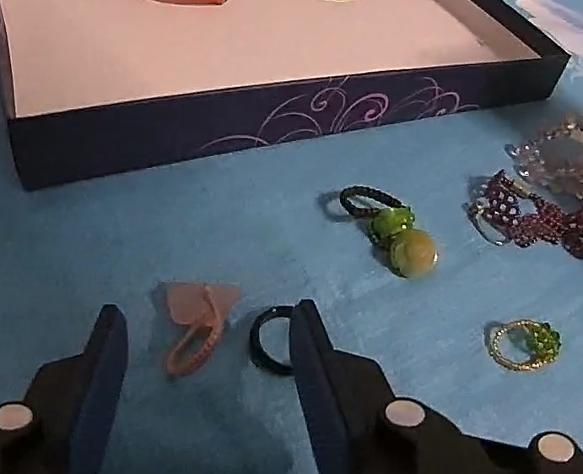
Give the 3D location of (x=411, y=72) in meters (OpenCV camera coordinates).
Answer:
(0.051, -0.066, 0.204)

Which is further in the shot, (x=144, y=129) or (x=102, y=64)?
(x=102, y=64)

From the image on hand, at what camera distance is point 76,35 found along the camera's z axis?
8.66 inches

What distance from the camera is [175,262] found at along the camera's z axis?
0.520 feet

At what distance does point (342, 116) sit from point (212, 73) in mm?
64

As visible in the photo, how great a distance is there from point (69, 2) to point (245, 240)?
17.6 centimetres

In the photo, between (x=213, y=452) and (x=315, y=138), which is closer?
(x=213, y=452)

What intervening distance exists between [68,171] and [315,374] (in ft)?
0.37

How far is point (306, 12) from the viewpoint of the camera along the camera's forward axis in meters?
0.28

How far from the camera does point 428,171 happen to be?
0.706 feet

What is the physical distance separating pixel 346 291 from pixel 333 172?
0.05 m

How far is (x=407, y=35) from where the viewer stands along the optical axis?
11.41 inches

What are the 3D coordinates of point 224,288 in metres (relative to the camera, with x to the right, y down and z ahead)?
(-0.020, 0.016, 0.156)

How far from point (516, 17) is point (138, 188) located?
10.35 inches

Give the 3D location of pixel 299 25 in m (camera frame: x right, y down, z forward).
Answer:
(0.007, -0.114, 0.268)

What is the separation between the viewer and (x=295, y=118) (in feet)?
0.64

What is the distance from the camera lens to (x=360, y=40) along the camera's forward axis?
10.78 inches

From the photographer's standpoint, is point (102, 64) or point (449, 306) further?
point (102, 64)

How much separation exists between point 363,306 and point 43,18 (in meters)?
0.21

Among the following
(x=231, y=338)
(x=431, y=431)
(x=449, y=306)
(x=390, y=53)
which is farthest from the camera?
(x=390, y=53)

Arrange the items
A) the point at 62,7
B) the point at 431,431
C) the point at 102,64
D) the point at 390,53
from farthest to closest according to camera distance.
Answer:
the point at 390,53, the point at 62,7, the point at 102,64, the point at 431,431

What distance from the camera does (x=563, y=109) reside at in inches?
11.25

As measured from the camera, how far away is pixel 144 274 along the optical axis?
153 millimetres
